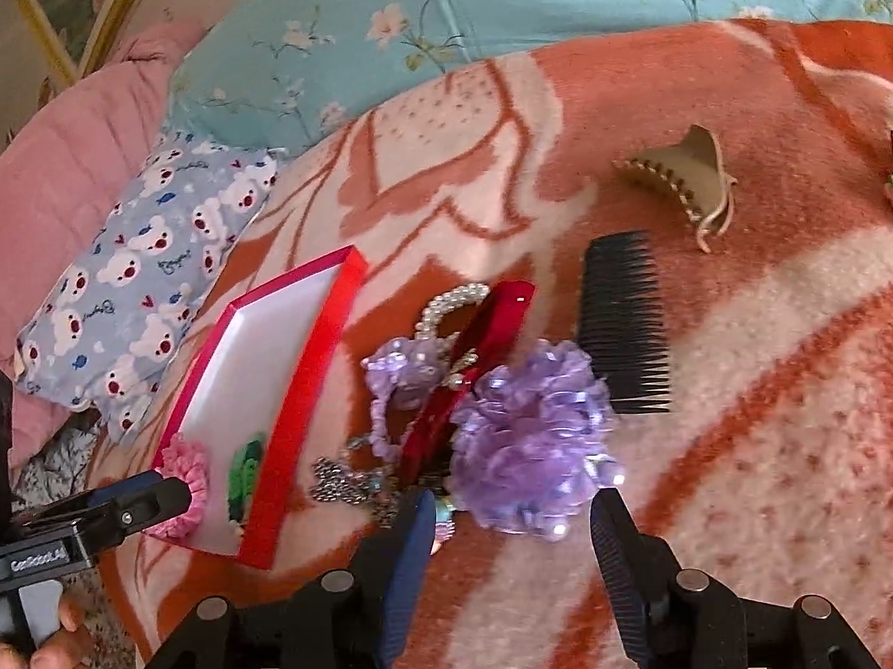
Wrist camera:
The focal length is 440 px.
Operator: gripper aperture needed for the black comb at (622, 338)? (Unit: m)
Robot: 0.044 meters
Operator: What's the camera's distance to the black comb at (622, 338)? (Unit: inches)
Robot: 8.1 inches
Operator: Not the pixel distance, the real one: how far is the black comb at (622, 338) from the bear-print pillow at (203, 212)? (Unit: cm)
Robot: 66.9 centimeters
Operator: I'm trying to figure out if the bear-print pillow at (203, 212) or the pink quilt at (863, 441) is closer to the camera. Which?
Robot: the pink quilt
